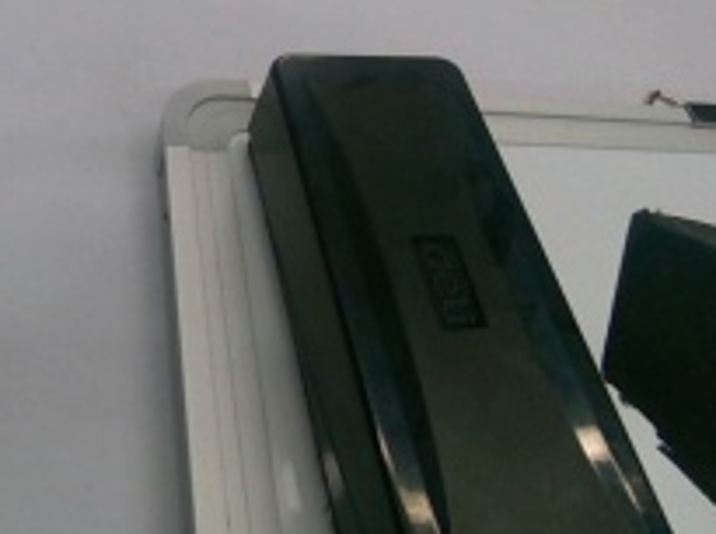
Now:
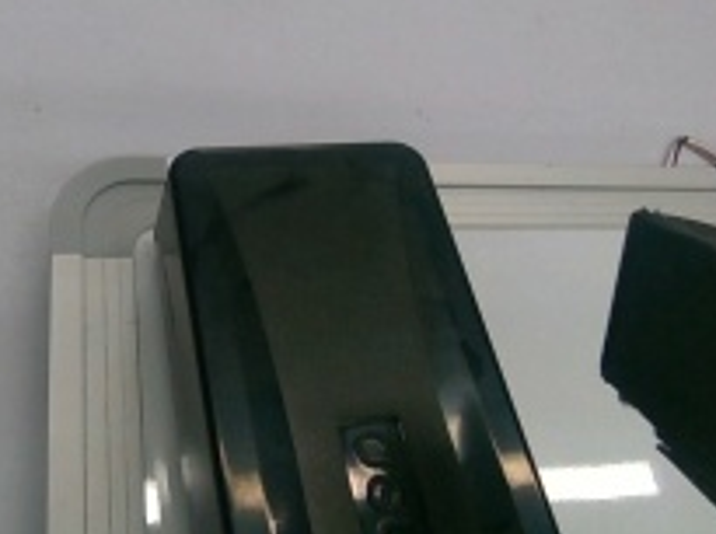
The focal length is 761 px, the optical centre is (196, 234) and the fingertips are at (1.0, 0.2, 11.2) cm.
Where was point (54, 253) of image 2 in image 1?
[167, 146]
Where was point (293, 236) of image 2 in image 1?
[369, 116]
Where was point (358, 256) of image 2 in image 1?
[417, 131]
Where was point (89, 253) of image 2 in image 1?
[195, 146]
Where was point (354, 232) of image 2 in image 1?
[413, 115]
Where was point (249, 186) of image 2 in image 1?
[333, 79]
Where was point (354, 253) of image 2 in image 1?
[414, 129]
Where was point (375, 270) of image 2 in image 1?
[433, 142]
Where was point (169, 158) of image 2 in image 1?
[268, 62]
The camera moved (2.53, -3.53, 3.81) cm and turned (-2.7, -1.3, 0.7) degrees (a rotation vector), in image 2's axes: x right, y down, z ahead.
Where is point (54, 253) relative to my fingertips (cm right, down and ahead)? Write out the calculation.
Same point in image 1: (167, 146)
Lens distortion: small
Corrected for the turn = (167, 146) rotated by (2.7, 1.3, -0.7) degrees = (183, 110)
Disparity in y = 110 - 253 = -143 px
Pixels from centre = 110 - 234 = -124 px
Depth = (focal length · move down - pixels from centre · move ahead) / disparity = (761 · (-3.53) - (-124) · 3.81) / (-143) = (-2686.33 - (-472.44)) / (-143) = -2213.89 / (-143) = 15.5 cm
Right of the camera = (x - centre x) · depth / focal length = (54 - 196) · 15.5 / 761 = -2.9 cm
Down from the camera = (y - centre y) · depth / focal length = (253 - 234) · 15.5 / 761 = 0.4 cm
Offset = (right, down, depth) - fingertips = (-2.9, 0.4, 15.5) - (1.0, 0.2, 11.2) = (-3.9, 0.2, 4.3) cm
Would the fingertips close on that exact spot? no
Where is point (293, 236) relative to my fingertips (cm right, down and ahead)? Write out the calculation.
Same point in image 1: (369, 116)
Lens distortion: small
Corrected for the turn = (369, 116) rotated by (2.7, 1.3, -0.7) degrees = (387, 76)
Disparity in y = 76 - 236 = -160 px
Pixels from centre = 76 - 234 = -158 px
Depth = (focal length · move down - pixels from centre · move ahead) / disparity = (761 · (-3.53) - (-158) · 3.81) / (-160) = (-2686.33 - (-601.98)) / (-160) = -2084.35 / (-160) = 13.0 cm
Right of the camera = (x - centre x) · depth / focal length = (293 - 196) · 13.0 / 761 = 1.7 cm
Down from the camera = (y - centre y) · depth / focal length = (236 - 234) · 13.0 / 761 = 0.0 cm
Offset = (right, down, depth) - fingertips = (1.7, 0.0, 13.0) - (1.0, 0.2, 11.2) = (0.7, -0.2, 1.8) cm
Would the fingertips close on that exact spot? no
